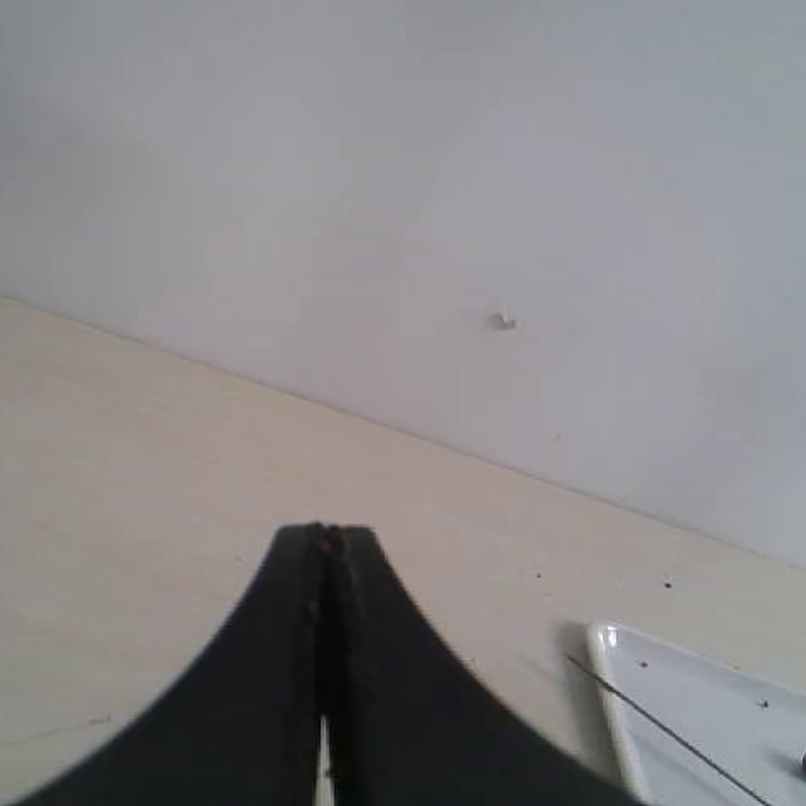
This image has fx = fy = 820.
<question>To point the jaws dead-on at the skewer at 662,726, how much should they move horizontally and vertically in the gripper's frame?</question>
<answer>right by 7.6 inches; down by 11.4 inches</answer>
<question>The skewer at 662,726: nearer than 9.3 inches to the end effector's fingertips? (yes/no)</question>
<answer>no</answer>
